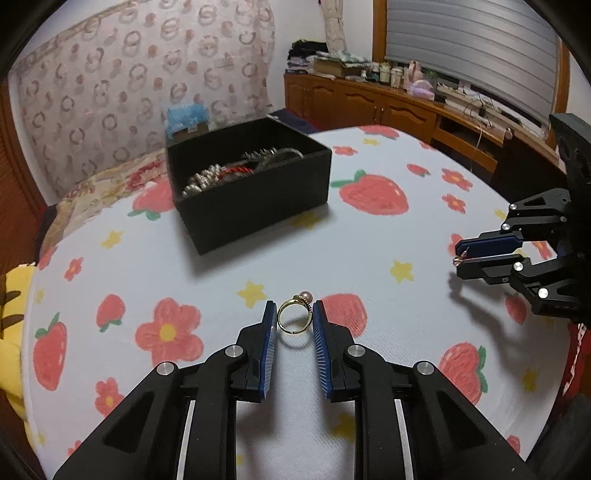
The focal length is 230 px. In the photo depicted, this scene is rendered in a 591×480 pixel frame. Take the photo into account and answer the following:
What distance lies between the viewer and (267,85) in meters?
1.72

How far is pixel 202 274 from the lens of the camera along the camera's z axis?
164 mm

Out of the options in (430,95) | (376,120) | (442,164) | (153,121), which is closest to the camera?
(442,164)

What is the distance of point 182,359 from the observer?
0.396 feet

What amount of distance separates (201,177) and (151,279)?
0.11 meters

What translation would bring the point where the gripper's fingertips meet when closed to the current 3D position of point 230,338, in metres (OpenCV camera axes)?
(-0.040, 0.020, 0.001)

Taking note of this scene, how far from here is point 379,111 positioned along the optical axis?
3.893 feet

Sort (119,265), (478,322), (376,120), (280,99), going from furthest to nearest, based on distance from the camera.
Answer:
(280,99)
(376,120)
(119,265)
(478,322)

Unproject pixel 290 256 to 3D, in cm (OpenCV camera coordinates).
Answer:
(-0.4, 0.4, 17.4)

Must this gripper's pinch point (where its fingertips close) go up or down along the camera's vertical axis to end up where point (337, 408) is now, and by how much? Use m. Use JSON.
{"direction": "down", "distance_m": 0.053}

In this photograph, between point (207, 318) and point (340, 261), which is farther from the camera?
point (340, 261)

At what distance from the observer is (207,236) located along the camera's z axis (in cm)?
16.5

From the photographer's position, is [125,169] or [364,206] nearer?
[364,206]

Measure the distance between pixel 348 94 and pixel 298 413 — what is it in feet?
5.73

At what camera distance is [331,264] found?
0.17 m

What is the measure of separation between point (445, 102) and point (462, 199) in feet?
4.94

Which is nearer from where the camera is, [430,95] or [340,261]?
[340,261]

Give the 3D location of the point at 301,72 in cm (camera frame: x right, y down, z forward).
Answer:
(5.4, -160.6, 157.8)

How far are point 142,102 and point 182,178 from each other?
6.074 feet

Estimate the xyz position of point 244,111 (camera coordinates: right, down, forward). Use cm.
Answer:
(-46.3, -127.5, 175.3)

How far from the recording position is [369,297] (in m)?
0.15

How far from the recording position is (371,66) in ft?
4.12

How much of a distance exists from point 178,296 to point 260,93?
216.0cm

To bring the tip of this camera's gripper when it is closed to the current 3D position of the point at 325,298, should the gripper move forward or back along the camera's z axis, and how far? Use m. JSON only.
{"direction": "forward", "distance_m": 0.019}

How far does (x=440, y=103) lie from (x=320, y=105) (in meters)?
0.97

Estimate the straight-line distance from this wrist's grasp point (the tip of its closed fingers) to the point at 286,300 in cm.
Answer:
2.0

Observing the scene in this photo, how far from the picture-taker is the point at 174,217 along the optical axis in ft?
0.68
